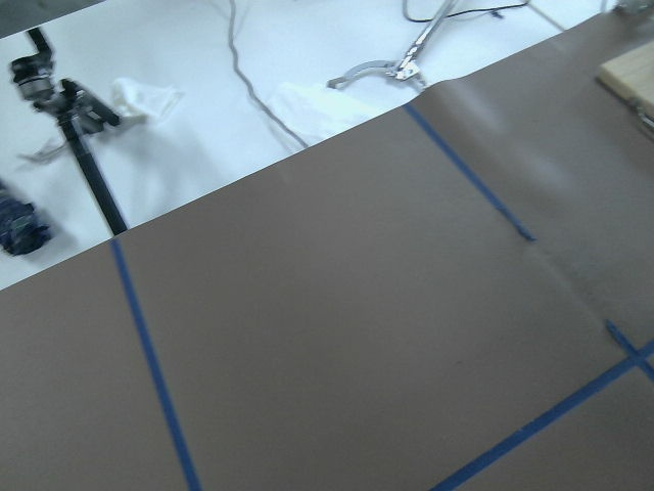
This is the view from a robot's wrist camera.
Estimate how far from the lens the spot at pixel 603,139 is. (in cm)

That's 57.3cm.

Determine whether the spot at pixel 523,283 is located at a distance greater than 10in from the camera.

Yep.

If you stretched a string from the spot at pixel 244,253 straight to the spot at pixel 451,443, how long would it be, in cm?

Looks like 28.2cm.

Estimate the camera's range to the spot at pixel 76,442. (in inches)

Somewhere near 17.2in.

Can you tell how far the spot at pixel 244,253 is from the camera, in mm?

I'd say 527mm.

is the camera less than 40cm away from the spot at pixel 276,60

Nope.

